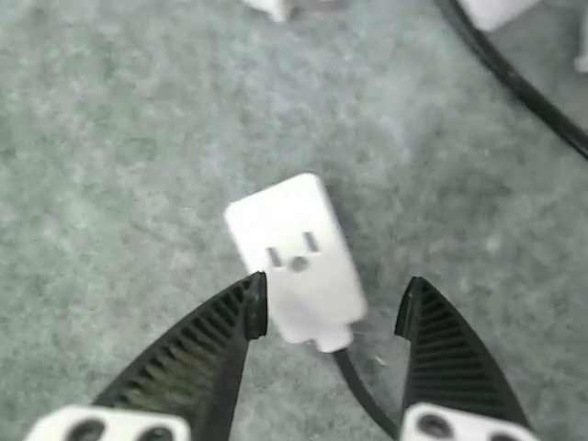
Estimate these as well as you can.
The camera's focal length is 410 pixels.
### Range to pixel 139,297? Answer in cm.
The depth is 15.1 cm.

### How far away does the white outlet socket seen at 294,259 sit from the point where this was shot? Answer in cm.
About 13.3 cm from the camera.

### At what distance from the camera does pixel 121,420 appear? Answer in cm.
That's 7.2 cm.

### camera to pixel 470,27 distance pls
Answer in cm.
Close to 14.1 cm.

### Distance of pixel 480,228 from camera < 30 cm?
yes

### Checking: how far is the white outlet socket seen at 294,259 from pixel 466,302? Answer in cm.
I'd say 6.5 cm.

